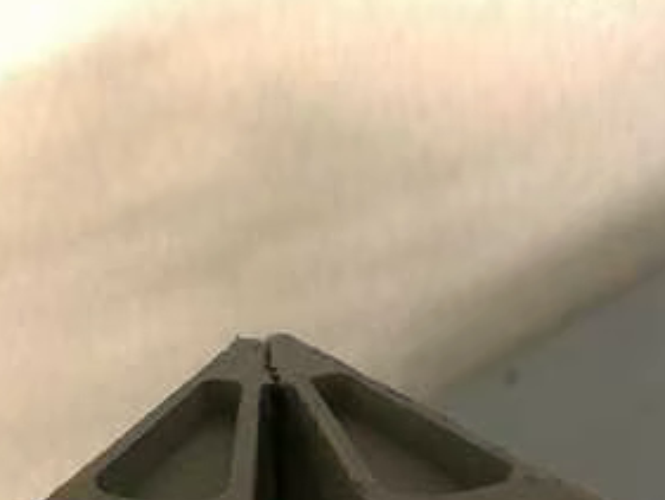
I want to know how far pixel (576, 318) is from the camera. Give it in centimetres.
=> 25.9 centimetres
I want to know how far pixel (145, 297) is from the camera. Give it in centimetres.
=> 24.9 centimetres
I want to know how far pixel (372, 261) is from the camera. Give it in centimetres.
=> 25.4 centimetres
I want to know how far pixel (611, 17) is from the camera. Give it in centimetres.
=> 24.8 centimetres
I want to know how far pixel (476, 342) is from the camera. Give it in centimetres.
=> 26.3 centimetres
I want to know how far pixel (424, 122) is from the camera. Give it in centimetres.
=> 24.8 centimetres
